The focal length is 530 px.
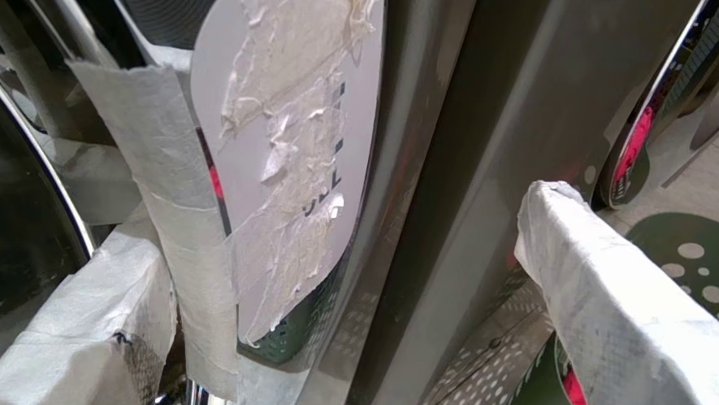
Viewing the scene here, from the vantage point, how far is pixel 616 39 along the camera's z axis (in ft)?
0.764

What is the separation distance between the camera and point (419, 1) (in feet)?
0.602

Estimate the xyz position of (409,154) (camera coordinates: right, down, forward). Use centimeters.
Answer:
(2.1, -2.1, 23.7)

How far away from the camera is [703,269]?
0.508m

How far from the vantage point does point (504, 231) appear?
32.1 cm

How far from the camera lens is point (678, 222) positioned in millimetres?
503

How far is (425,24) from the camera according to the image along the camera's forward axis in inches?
7.46

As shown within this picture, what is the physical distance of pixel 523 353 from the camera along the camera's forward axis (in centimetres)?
56.4

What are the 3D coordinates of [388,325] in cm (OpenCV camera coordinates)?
(1.8, 8.2, 35.4)

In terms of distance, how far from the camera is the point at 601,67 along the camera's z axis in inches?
9.54

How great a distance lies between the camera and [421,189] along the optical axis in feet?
0.858
